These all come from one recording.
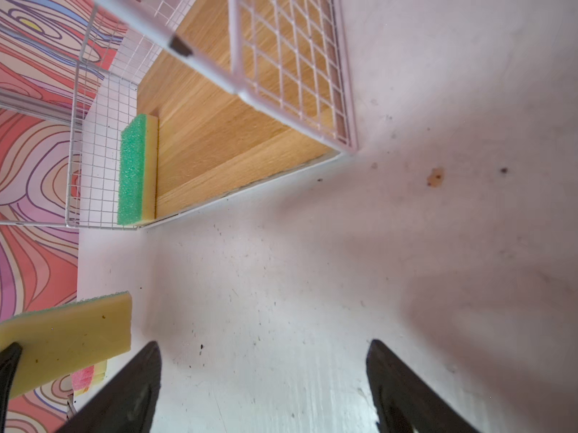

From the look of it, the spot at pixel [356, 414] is 12.7cm from the camera.
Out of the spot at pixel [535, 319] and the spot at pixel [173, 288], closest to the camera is the spot at pixel [535, 319].
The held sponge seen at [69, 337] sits 23.1cm from the camera.
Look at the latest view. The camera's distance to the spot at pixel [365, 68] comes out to 13.2cm.
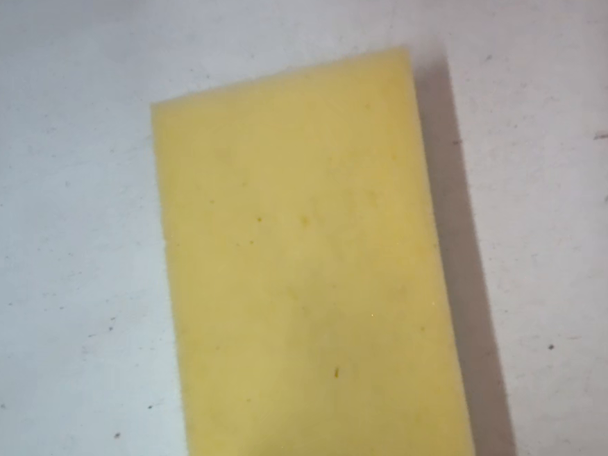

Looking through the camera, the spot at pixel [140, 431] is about 14.7cm away.
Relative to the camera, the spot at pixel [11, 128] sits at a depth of 18.0cm.
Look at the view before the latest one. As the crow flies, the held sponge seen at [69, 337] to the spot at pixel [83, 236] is 44.1cm.
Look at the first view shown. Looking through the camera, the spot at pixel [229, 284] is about 19.5cm away.
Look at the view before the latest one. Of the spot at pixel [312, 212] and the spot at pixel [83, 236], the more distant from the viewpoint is the spot at pixel [83, 236].
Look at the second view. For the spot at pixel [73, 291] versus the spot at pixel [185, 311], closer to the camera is the spot at pixel [185, 311].
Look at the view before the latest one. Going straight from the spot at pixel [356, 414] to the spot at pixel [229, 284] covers 11.5cm.
